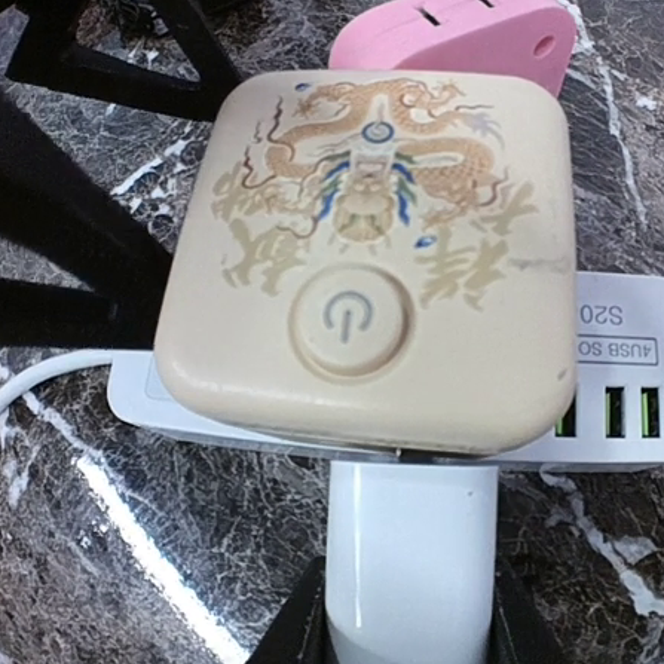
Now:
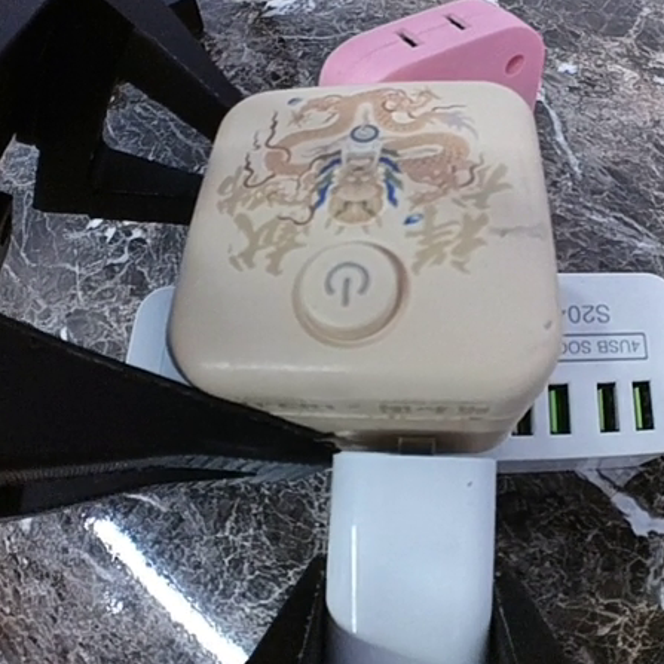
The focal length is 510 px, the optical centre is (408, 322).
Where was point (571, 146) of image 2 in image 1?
[640, 192]
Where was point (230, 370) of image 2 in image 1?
moved
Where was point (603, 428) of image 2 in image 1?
moved
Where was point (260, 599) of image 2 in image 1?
[249, 621]
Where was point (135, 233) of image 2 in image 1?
[162, 209]
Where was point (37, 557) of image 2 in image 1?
[22, 535]
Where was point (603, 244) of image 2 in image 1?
hidden
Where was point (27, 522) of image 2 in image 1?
[15, 497]
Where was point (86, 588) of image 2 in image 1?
[70, 577]
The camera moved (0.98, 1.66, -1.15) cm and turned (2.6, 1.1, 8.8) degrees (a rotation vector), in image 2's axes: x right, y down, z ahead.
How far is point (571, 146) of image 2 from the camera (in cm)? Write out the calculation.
Match in image 1: (640, 192)
Lens distortion: too large to triangulate
Depth ≈ 18.2 cm
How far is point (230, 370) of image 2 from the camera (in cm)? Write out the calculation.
Match in image 1: it moved, so can't triangulate
Depth ≈ 6.4 cm
